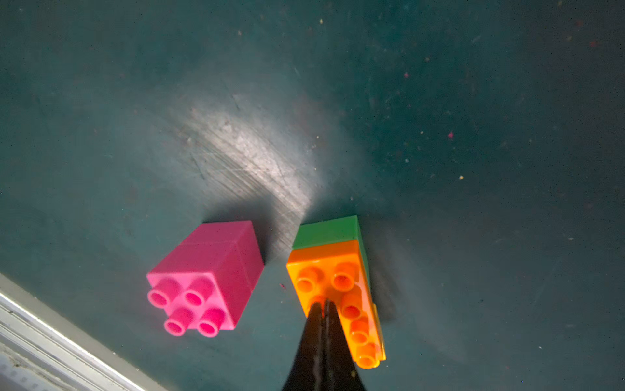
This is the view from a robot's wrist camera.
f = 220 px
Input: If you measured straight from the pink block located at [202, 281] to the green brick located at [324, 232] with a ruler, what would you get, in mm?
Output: 56 millimetres
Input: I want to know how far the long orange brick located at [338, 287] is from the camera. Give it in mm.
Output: 90 millimetres
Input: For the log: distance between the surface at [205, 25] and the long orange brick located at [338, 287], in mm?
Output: 117 millimetres
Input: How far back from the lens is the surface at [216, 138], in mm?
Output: 110 millimetres
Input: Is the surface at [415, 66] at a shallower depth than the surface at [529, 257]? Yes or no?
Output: yes
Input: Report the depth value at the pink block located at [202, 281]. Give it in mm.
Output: 91 millimetres
